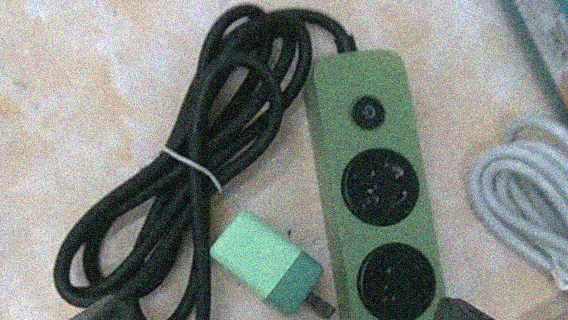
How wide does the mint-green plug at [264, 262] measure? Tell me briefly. roughly 2.6 cm
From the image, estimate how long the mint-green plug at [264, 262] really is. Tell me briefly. About 6.0 cm, I think.
